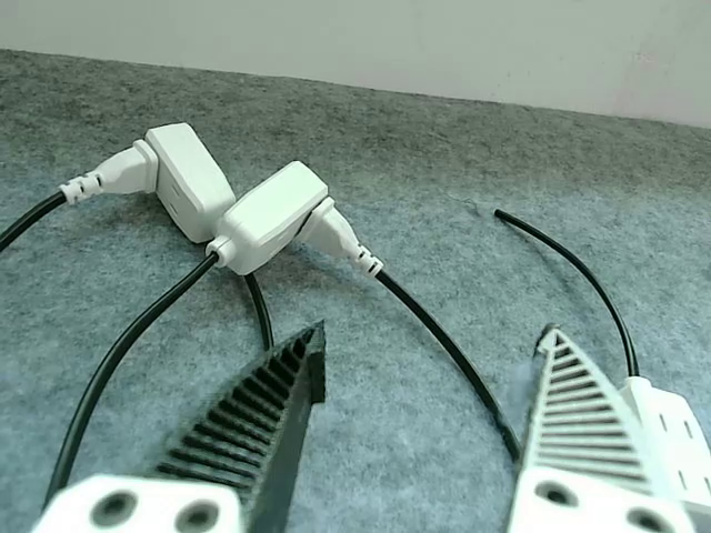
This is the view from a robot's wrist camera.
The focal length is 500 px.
Comparing how far pixel (186, 46) and the white outlet socket seen at (671, 428) are from the camera, the nearer is the white outlet socket seen at (671, 428).
Pixel (544, 136) has a depth from the camera of 38.9cm.
Between pixel (83, 34) and pixel (669, 424), the more distant from the lens is pixel (83, 34).
The z-distance from the camera to pixel (113, 37) is 30.0cm.
Pixel (326, 161) and pixel (568, 74) differ in depth, and the closer of them is pixel (326, 161).
